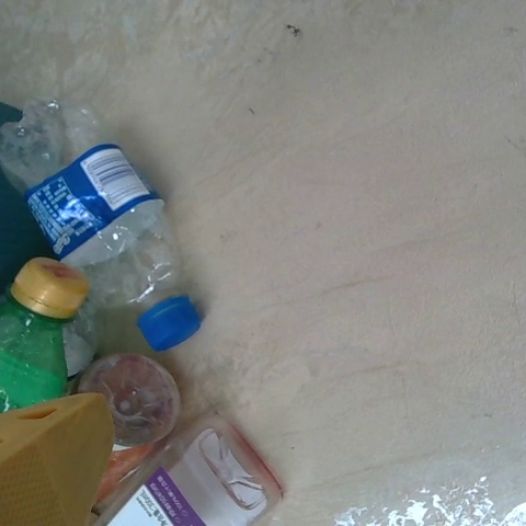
The remaining forward travel before the fingers are even with the purple-labelled bottle near 194,488 is 0.070 m.
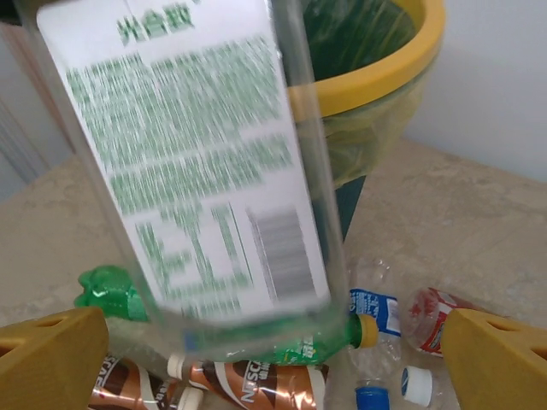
The remaining forward travel before the fingers are even with the loose blue cap near 369,397 is 0.130 m.
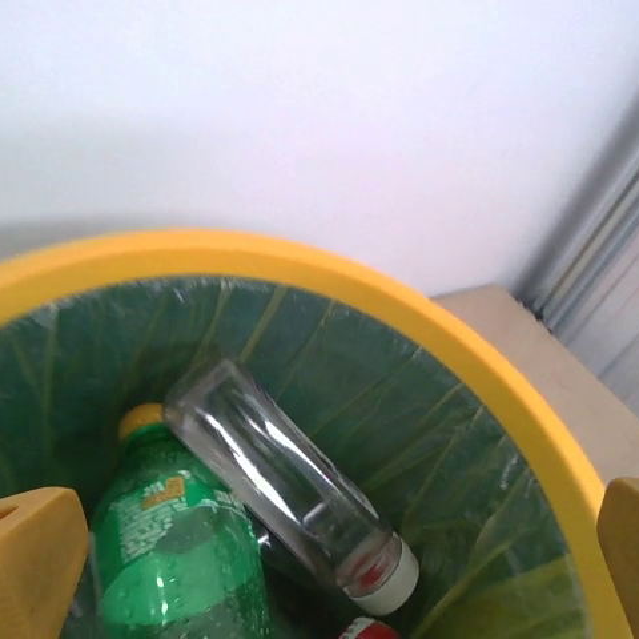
The remaining forward travel before the fingers are even with the green bottle near 172,547 is 0.061 m.
